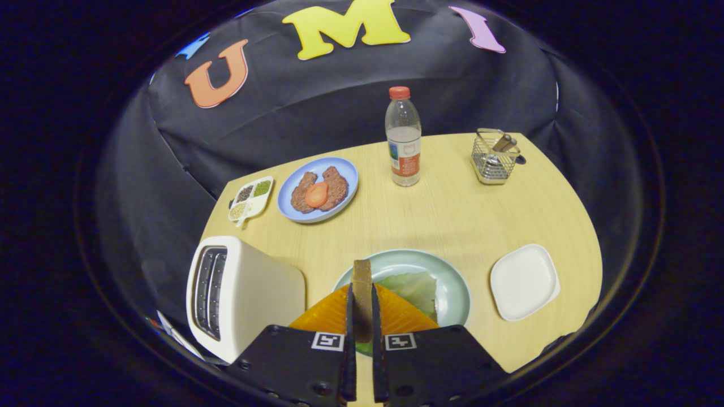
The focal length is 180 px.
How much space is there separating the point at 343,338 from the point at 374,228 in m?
0.281

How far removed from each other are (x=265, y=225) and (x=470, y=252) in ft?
1.462

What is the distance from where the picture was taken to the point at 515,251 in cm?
23.1

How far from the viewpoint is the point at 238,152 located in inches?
22.51

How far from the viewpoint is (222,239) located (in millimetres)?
170

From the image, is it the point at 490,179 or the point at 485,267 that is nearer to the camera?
the point at 485,267

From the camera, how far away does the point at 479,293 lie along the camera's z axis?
0.212 metres

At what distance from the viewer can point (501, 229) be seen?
27.6 cm

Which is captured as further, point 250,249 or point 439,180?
point 439,180

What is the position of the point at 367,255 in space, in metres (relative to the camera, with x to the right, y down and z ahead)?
(0.000, 0.097, 0.303)

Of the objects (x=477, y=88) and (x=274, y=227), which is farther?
(x=477, y=88)

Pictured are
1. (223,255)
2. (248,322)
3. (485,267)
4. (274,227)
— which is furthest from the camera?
(274,227)

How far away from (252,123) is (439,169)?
65.2 centimetres

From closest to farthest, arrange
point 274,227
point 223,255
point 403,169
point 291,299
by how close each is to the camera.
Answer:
point 223,255 < point 291,299 < point 403,169 < point 274,227

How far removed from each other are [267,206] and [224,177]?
484mm

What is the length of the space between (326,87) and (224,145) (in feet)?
1.589

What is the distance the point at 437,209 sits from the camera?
34.0cm

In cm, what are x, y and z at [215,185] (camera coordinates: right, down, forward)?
(-76.3, -12.5, 66.7)

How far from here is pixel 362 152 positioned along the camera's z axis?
509 mm

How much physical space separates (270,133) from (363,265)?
65.1 centimetres

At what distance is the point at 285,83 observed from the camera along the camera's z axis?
16.18 inches

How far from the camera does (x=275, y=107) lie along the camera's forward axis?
1.564 feet

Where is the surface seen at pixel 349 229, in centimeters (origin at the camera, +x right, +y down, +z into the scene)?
(-3.5, 5.1, 34.7)
